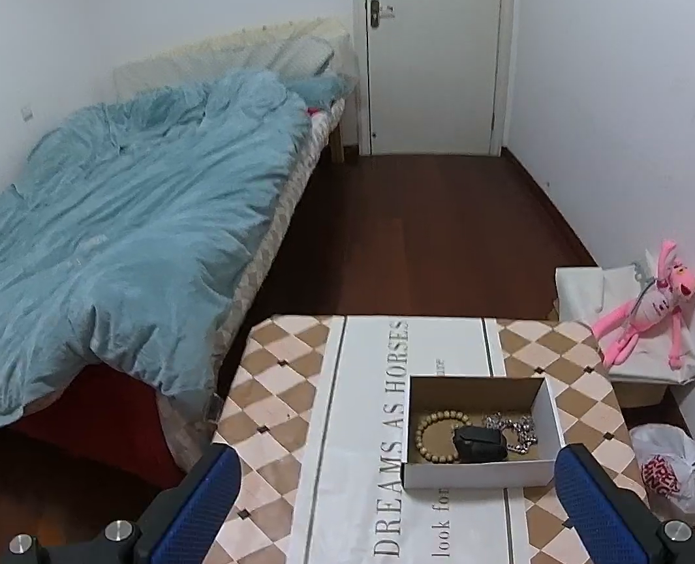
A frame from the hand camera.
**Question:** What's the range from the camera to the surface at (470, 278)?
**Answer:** Somewhere near 1.46 metres.

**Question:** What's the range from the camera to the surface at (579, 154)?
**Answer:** Somewhere near 1.42 metres.

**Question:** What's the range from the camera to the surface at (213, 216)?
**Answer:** Somewhere near 0.74 metres.

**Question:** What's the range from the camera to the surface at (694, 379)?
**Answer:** Somewhere near 0.73 metres.

